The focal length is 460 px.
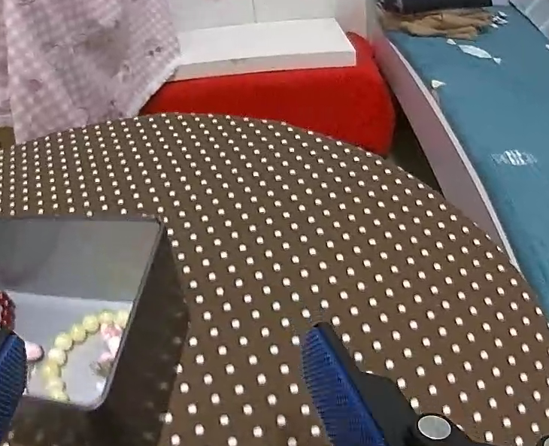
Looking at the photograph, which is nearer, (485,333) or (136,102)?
(485,333)

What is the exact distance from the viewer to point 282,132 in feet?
1.220

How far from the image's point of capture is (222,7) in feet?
4.717

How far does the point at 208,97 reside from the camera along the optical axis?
1.248 metres

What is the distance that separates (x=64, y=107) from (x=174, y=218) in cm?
63.0

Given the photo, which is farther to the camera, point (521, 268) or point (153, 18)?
point (153, 18)

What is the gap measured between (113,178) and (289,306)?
7.03 inches

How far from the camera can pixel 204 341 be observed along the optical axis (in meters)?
0.236

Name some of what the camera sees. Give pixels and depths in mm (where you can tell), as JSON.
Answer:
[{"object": "silver metal tin", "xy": [146, 316], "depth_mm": 177}, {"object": "pale yellow bead bracelet", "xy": [65, 344]}]

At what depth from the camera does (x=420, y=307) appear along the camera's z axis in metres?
0.245

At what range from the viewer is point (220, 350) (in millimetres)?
232

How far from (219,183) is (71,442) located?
20.8cm

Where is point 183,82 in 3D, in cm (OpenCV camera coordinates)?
(-24.4, -39.3, 124.4)

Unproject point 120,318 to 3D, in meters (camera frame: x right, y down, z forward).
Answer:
(-0.080, 0.051, 0.232)

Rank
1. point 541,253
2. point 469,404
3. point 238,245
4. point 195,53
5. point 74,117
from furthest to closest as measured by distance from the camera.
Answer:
point 195,53 > point 74,117 > point 541,253 > point 238,245 > point 469,404

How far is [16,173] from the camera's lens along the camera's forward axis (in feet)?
1.174

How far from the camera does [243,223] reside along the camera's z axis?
0.299 metres

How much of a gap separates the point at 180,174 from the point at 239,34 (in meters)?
1.191
